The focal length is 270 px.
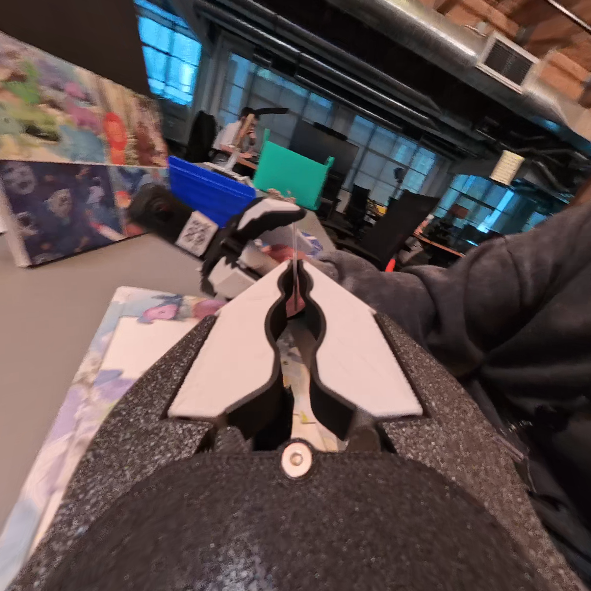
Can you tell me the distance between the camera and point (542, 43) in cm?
299.7

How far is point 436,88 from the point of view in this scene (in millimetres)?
4285

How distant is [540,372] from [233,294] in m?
0.353

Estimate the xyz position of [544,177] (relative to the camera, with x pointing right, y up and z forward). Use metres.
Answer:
(4.610, 2.181, 4.750)

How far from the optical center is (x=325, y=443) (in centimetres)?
24.7

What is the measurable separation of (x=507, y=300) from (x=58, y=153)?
1.881ft

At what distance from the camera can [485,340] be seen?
36.1 cm

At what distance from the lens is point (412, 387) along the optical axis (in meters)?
0.070

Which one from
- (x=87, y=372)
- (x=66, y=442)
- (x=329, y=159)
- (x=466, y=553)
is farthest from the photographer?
(x=329, y=159)

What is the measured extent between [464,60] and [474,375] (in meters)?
4.212

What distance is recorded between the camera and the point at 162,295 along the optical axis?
13.58 inches

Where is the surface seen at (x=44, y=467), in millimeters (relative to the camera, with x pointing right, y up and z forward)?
(-147, -101, 163)

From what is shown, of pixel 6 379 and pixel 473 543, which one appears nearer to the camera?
pixel 473 543

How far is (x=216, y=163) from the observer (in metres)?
2.934

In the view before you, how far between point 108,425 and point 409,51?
18.783ft

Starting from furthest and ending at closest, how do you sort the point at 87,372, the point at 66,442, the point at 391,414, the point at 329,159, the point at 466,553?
the point at 329,159, the point at 87,372, the point at 66,442, the point at 391,414, the point at 466,553

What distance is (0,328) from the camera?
227 mm

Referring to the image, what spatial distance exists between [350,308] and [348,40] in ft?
19.169

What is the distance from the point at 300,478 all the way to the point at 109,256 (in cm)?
42.6

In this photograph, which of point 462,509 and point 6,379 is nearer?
point 462,509

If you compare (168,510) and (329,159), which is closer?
(168,510)

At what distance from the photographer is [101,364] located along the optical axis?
232 millimetres

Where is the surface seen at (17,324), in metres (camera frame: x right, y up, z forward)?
(-0.241, -0.025, 0.236)
